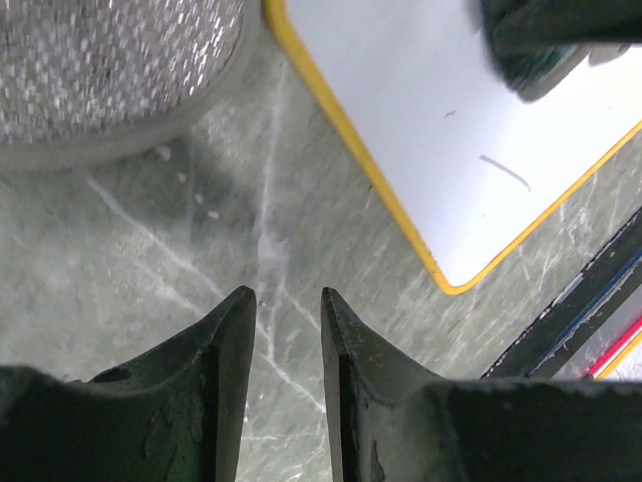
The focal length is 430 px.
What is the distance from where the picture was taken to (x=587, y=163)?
0.869ft

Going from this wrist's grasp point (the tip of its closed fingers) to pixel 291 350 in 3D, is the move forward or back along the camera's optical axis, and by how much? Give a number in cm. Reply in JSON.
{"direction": "forward", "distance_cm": 7.4}

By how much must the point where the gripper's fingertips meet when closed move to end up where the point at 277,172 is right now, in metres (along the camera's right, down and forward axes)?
(-0.004, -0.044, 0.014)

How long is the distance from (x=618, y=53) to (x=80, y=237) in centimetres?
26.2

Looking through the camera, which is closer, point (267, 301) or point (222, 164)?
point (222, 164)

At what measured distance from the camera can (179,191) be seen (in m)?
0.147

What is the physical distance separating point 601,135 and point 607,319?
251 millimetres

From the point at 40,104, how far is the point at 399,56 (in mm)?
121

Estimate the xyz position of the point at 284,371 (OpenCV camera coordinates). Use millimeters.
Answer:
(-20, 69, 228)

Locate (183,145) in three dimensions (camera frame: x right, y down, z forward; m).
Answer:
(-0.045, -0.031, 0.140)

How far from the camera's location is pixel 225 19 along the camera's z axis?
0.113 meters

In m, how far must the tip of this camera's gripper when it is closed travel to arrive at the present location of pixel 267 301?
0.049

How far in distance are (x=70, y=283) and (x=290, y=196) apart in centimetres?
8.5

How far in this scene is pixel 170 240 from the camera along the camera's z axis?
15.6 centimetres

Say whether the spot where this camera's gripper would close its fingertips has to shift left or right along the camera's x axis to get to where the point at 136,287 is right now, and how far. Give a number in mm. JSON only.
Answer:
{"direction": "left", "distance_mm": 57}

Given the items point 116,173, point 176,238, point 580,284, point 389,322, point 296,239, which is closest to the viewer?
point 116,173

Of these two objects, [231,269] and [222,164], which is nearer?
[222,164]

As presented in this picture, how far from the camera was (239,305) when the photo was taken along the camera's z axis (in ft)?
0.389

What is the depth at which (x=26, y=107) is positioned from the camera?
0.100m

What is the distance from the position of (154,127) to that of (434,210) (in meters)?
0.146

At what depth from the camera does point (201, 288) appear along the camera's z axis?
0.570 ft

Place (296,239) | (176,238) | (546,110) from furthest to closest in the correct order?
(546,110), (296,239), (176,238)

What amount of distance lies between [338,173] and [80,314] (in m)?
0.112

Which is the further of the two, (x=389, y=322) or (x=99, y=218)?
(x=389, y=322)

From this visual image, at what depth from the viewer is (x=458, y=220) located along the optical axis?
0.232 m

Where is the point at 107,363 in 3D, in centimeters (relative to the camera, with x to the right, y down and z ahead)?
(-8.6, 4.9, 16.9)

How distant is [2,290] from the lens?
0.134m
